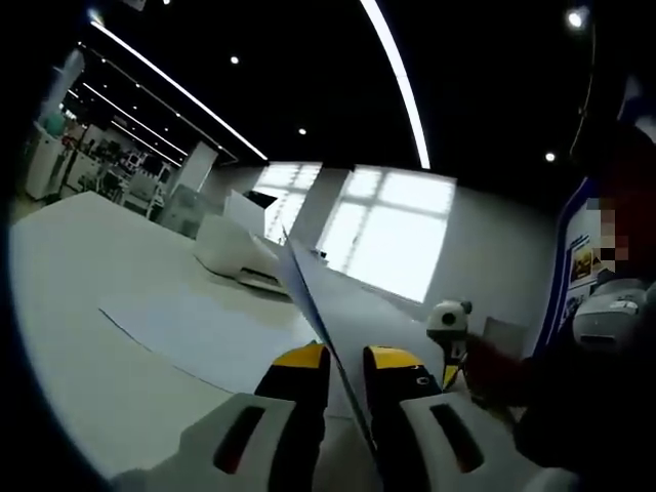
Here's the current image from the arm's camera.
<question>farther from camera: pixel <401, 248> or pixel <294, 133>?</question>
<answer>pixel <294, 133></answer>
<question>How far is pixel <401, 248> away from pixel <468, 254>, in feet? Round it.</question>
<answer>3</answer>
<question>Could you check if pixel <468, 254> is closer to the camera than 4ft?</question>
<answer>no</answer>
